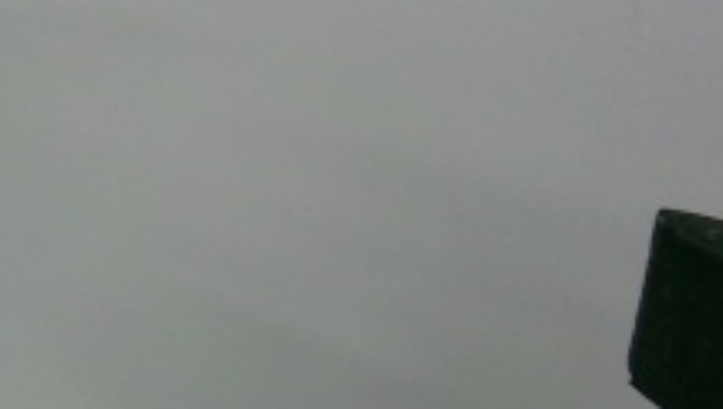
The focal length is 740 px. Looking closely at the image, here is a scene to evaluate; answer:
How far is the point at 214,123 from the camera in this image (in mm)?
249

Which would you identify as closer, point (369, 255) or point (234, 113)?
point (369, 255)

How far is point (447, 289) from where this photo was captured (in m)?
0.21

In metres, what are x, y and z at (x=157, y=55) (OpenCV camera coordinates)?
(-0.078, -0.057, 0.270)

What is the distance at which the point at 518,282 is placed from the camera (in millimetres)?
215

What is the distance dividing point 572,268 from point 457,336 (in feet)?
0.13

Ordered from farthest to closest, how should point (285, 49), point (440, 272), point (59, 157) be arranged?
1. point (285, 49)
2. point (59, 157)
3. point (440, 272)

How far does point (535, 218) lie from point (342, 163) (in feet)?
0.20

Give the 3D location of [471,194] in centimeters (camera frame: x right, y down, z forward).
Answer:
(3.2, -0.3, 23.4)

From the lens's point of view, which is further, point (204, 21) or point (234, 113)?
point (204, 21)

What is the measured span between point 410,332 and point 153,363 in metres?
0.07

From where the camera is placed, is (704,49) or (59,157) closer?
(59,157)

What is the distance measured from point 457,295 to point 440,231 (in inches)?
0.87

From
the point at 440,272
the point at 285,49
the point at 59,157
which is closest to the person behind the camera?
the point at 440,272

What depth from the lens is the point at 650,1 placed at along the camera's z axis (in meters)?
0.30

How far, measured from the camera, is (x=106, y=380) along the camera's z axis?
0.19 m

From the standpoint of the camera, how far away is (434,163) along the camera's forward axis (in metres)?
0.24

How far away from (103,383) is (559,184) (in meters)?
0.15

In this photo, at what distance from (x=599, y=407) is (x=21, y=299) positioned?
6.21 inches

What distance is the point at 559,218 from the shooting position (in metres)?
0.23

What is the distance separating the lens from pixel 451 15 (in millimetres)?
289

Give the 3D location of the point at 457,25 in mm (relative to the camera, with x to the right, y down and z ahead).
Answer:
(35, -67, 285)

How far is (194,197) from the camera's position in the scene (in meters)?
0.23
